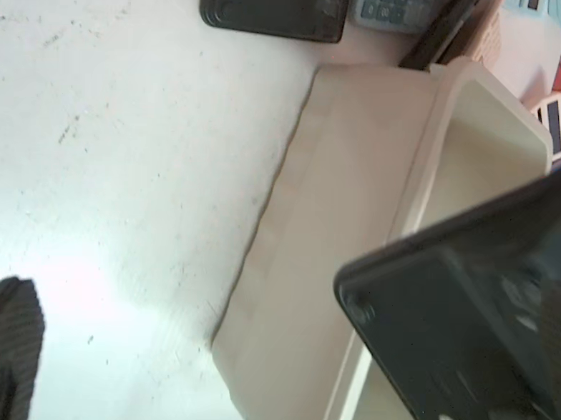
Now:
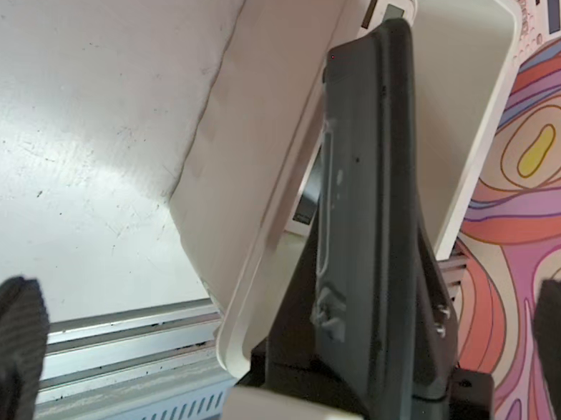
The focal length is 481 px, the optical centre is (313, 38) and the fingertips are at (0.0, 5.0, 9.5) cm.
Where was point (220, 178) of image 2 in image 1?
[279, 318]
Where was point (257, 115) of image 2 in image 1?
[324, 250]
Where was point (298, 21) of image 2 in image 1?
[361, 152]
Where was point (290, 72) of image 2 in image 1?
[362, 207]
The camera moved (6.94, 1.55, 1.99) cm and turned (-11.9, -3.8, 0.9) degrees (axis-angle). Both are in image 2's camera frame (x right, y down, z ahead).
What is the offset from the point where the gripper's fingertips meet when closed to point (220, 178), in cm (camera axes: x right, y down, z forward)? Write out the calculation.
Match in image 1: (279, 318)
Lens distortion: small
With the camera's turn undone = (279, 318) rotated by (11.9, 3.8, -0.9) degrees = (316, 197)
Parallax in x = 316 - 220 = 96 px
Pixels from centre = 316 - 313 = 3 px
Depth = (focal length · move right - pixels from centre · move ahead) / parallax = (481 · 6.94 - 3 · 1.99) / 96 = (3338.14 - 5.97) / 96 = 3332.17 / 96 = 34.7 cm
Right of the camera ≈ -6.7 cm
Down from the camera ≈ 9.5 cm
Offset = (right, down, depth) - fingertips = (-6.7, 9.5, 34.7) - (0.0, 5.0, 9.5) = (-6.7, 4.5, 25.2) cm
Between the fingers? no
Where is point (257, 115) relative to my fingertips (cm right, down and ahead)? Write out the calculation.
Match in image 1: (324, 250)
Lens distortion: small
With the camera's turn undone = (324, 250) rotated by (11.9, 3.8, -0.9) degrees = (357, 139)
Parallax in x = 357 - 257 = 100 px
Pixels from centre = 357 - 313 = 44 px
Depth = (focal length · move right - pixels from centre · move ahead) / parallax = (481 · 6.94 - 44 · 1.99) / 100 = (3338.14 - 87.56) / 100 = 3250.58 / 100 = 32.5 cm
Right of the camera ≈ -3.8 cm
Down from the camera ≈ 4.9 cm
Offset = (right, down, depth) - fingertips = (-3.8, 4.9, 32.5) - (0.0, 5.0, 9.5) = (-3.8, -0.1, 23.0) cm
Between the fingers? no
